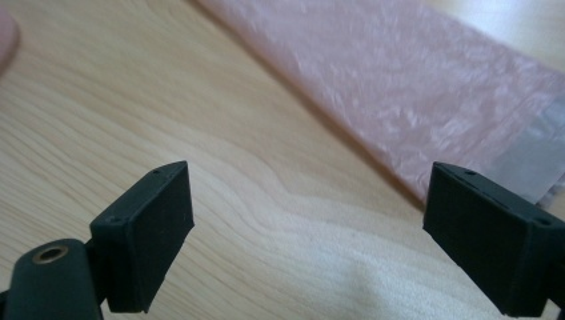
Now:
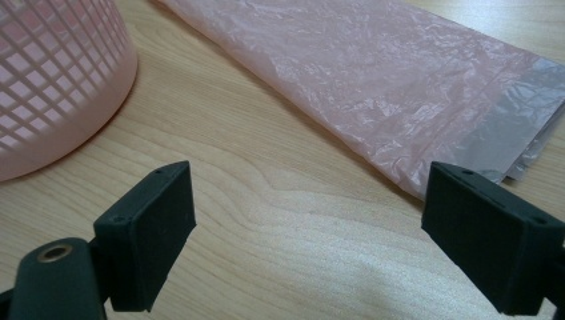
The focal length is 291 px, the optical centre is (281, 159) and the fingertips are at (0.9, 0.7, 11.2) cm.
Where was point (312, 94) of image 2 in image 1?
[336, 96]
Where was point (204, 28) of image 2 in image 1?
[223, 13]
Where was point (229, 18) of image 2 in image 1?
[252, 5]
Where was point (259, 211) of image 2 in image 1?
[272, 215]
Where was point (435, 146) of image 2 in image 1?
[464, 163]
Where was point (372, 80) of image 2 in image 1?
[399, 87]
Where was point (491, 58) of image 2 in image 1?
[523, 76]
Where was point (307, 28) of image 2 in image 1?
[333, 25]
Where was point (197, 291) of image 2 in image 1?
[201, 296]
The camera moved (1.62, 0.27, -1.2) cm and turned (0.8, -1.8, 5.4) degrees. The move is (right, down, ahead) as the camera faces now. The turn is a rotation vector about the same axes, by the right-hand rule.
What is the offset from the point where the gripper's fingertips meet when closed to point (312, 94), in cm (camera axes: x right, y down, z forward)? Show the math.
In image 1: (336, 96)
Lens distortion: small
Without the rotation = (336, 96) rotated by (-0.8, 1.8, -5.4) degrees = (339, 95)
Parallax in x = 339 - 312 = 27 px
Pixels from centre = 339 - 281 = 58 px
Depth = (focal length * move right - pixels from centre * move ahead) / parallax = (291 * 1.62 - 58 * (-1.2)) / 27 = (471.42 - (-69.6)) / 27 = 541.02 / 27 = 20.0 cm
Right of the camera = (x - centre x) * depth / focal length = (312 - 281) * 20.0 / 291 = 2.1 cm
Down from the camera = (y - centre y) * depth / focal length = (94 - 159) * 20.0 / 291 = -4.5 cm
Offset = (right, down, depth) - fingertips = (2.1, -4.5, 20.0) - (0.9, 0.7, 11.2) = (1.2, -5.2, 8.8) cm
Is that point where the fingertips would close? no
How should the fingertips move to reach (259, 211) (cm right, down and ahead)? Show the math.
In image 1: (272, 215)
Lens distortion: small
Without the rotation = (272, 215) rotated by (-0.8, 1.8, -5.4) degrees = (287, 219)
Parallax in x = 287 - 259 = 28 px
Pixels from centre = 287 - 281 = 6 px
Depth = (focal length * move right - pixels from centre * move ahead) / parallax = (291 * 1.62 - 6 * (-1.2)) / 28 = (471.42 - (-7.2)) / 28 = 478.62 / 28 = 17.1 cm
Right of the camera = (x - centre x) * depth / focal length = (259 - 281) * 17.1 / 291 = -1.3 cm
Down from the camera = (y - centre y) * depth / focal length = (211 - 159) * 17.1 / 291 = 3.1 cm
Offset = (right, down, depth) - fingertips = (-1.3, 3.1, 17.1) - (0.9, 0.7, 11.2) = (-2.2, 2.4, 5.9) cm
Is that point where the fingertips would close? no
